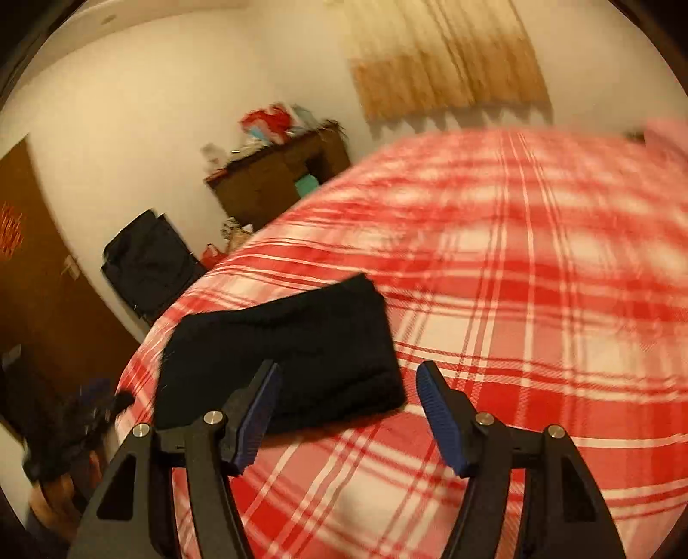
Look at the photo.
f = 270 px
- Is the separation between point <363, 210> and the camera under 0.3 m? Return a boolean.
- False
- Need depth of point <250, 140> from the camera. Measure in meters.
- 1.989 m
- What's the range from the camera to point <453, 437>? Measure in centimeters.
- 7.2 cm
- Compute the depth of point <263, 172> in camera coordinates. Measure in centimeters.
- 177.5 cm
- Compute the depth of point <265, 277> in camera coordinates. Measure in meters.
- 0.430 m
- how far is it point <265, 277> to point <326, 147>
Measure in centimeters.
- 220.3 cm
